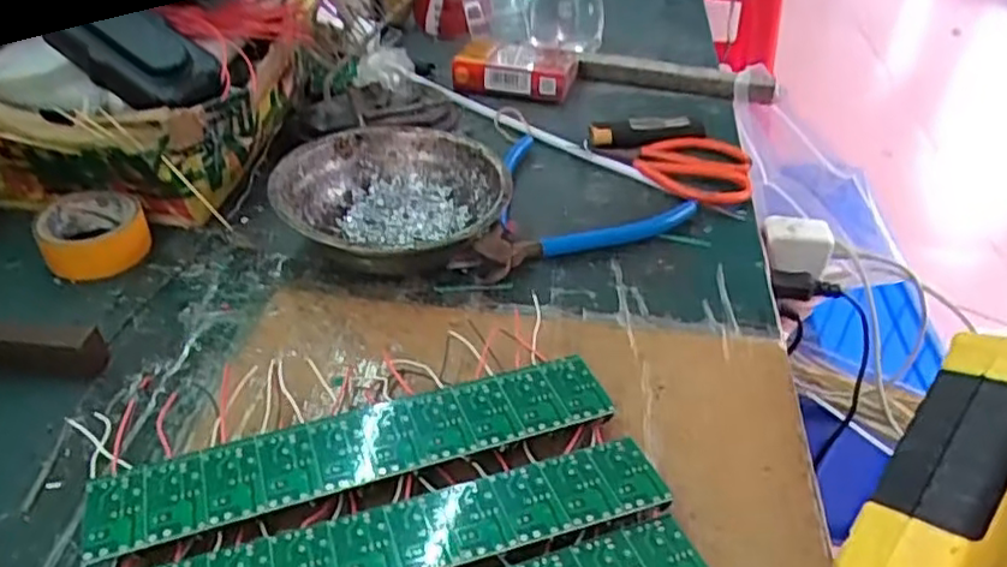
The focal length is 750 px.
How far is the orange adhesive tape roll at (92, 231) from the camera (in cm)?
41.4
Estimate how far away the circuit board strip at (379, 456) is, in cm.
30.4
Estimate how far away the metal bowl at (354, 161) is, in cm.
42.3
